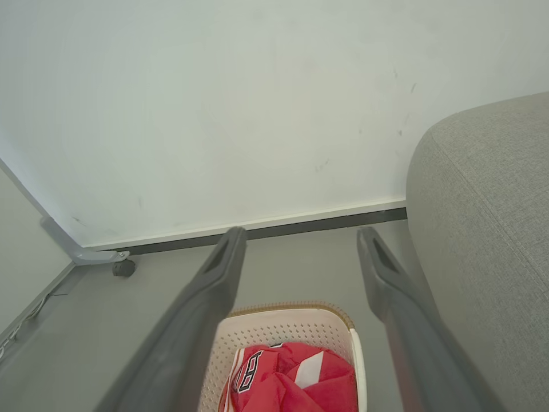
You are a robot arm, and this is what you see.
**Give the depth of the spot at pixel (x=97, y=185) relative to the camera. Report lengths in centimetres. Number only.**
86.6

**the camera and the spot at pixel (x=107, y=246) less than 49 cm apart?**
No.

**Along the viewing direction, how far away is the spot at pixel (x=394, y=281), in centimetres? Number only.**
7.7

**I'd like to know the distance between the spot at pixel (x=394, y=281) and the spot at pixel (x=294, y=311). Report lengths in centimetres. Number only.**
41.4

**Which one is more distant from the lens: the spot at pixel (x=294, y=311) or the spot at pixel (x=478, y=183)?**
spot at pixel (x=294, y=311)

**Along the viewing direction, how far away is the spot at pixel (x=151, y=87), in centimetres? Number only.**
67.7

